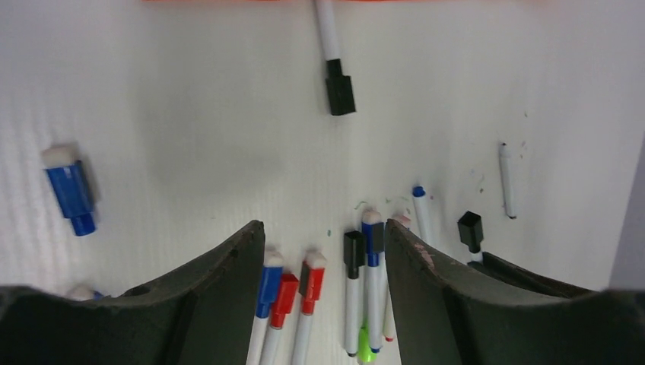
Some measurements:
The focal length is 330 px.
<question>Find a loose blue cap. Give the pixel, then the depth in meters. Write 'null' for anything that's not in the picture.</question>
<answer>(71, 194), 0.141m</answer>
<question>Is the closest approach of the TCP's axis to the black-capped pen at (340, 91) within 0.03m? Write 'null' for anything that's not in the picture.</question>
<answer>yes</answer>
